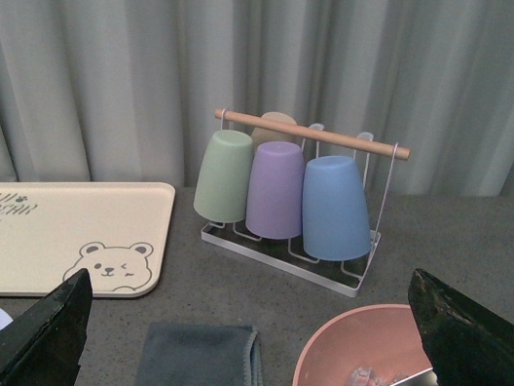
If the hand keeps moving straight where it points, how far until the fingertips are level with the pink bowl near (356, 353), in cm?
about 14.9 centimeters
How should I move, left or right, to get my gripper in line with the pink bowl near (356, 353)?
right
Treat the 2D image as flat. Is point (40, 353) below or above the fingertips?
below
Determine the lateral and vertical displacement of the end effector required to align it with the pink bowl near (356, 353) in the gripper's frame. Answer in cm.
right: 12.1 centimeters, down: 22.5 centimeters
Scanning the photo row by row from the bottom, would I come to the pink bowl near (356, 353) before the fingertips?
yes
